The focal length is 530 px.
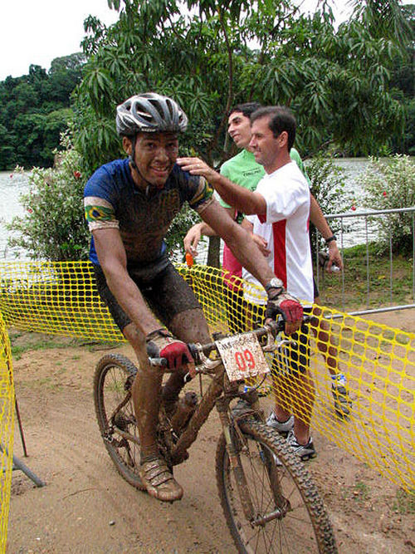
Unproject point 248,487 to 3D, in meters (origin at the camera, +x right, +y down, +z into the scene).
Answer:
(0.20, 1.00, 2.53)

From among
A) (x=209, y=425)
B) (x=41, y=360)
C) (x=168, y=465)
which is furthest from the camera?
(x=41, y=360)

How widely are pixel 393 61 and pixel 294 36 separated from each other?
137 centimetres

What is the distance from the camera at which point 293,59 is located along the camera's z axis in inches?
248

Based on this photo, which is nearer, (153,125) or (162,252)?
(153,125)

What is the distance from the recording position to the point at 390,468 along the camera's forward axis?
3.27m

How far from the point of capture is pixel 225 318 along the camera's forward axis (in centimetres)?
462

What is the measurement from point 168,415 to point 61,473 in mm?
1036

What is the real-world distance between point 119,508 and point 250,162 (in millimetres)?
2664

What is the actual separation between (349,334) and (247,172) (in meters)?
2.64

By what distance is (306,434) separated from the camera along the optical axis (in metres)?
3.53

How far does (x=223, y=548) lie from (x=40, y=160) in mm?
36903

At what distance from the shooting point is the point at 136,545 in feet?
9.42

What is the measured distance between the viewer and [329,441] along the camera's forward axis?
3842 millimetres

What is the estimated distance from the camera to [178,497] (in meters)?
2.84

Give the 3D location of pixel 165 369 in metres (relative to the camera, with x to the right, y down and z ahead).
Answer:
(-0.20, 0.44, 2.52)

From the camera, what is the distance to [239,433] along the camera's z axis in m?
2.45

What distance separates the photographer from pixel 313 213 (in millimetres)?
4195

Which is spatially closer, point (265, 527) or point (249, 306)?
point (265, 527)

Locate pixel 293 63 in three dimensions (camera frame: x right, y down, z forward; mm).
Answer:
(980, -2434, 6070)

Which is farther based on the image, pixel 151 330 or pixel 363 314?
pixel 363 314

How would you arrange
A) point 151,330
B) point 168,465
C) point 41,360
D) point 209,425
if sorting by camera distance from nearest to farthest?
point 151,330 → point 168,465 → point 209,425 → point 41,360

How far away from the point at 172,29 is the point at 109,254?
14.7ft
